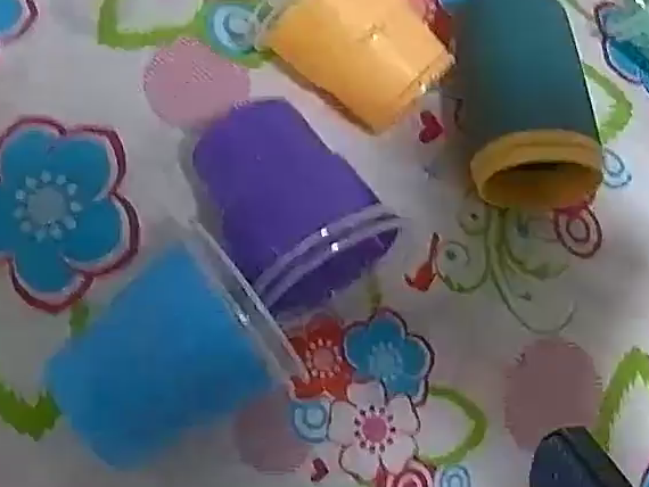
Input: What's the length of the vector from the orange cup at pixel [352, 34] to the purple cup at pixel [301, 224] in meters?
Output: 0.101 meters.
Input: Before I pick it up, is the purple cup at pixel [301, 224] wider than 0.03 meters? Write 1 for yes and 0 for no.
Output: 1
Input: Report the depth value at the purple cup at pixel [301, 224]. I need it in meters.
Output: 0.252 meters.
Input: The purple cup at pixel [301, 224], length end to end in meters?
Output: 0.094 meters.
